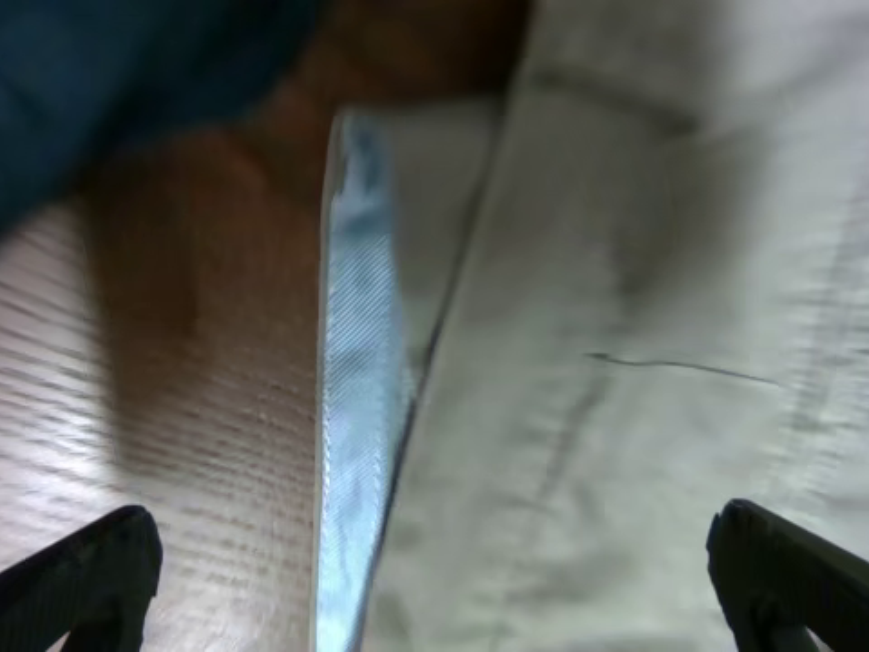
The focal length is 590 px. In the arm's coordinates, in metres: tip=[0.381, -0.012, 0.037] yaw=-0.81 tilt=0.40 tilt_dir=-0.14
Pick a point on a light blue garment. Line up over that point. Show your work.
Light blue garment: pixel (368, 392)
Where the gripper would land: (367, 426)
Error right in the image ≈ 0.000 m
Error up in the image ≈ 0.008 m
Image right, in the arm's axes = (cos(yaw), sin(yaw)) = (cos(-0.81), sin(-0.81)) = (0.689, -0.724)
Image up, in the arm's axes = (-sin(yaw), cos(yaw)) = (0.724, 0.689)
Move = error right · image right + error up · image up = 0.000 · (0.689, -0.724) + 0.008 · (0.724, 0.689) = (0.006, 0.006) m
Target = tip + move = (0.381, -0.012) + (0.006, 0.006) = (0.387, -0.006) m
Length of the move = √(0.006² + 0.006²) = 0.008 m
Already lined up (within 0.02 m)? 0.008 < 0.02, so yes
